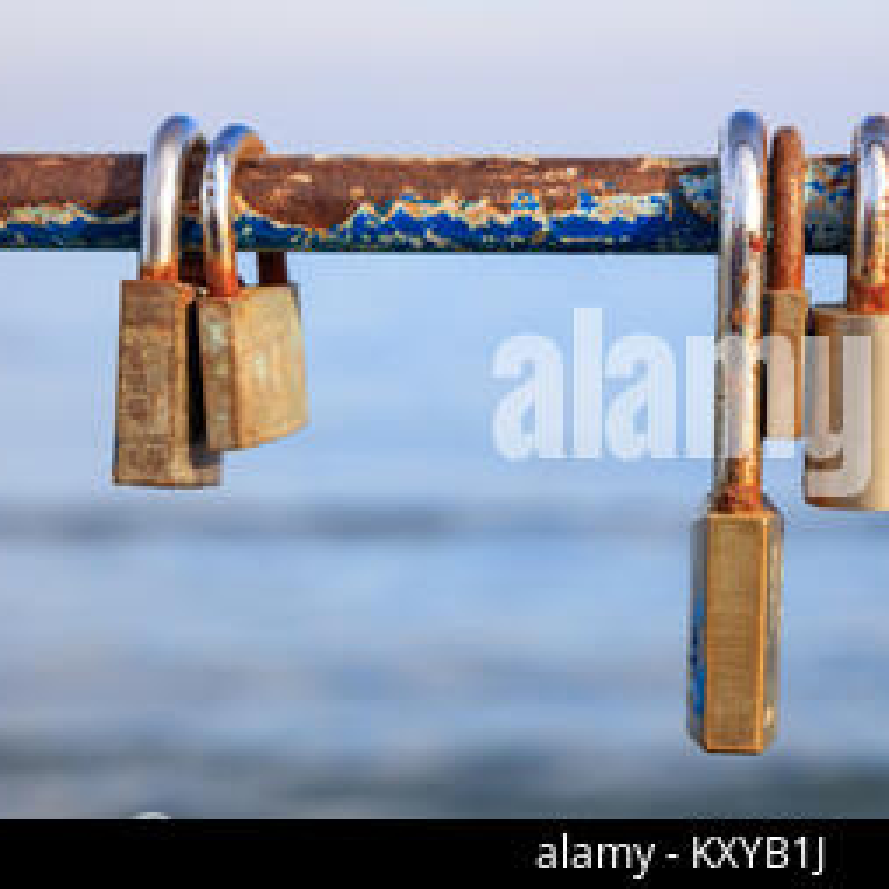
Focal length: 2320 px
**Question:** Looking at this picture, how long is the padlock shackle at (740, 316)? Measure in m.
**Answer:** 0.068 m.

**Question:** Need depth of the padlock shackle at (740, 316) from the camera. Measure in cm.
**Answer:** 39.7 cm.

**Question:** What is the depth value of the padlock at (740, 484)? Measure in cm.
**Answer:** 40.4 cm.

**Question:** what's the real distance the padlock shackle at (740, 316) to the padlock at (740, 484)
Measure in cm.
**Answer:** 3.0 cm.

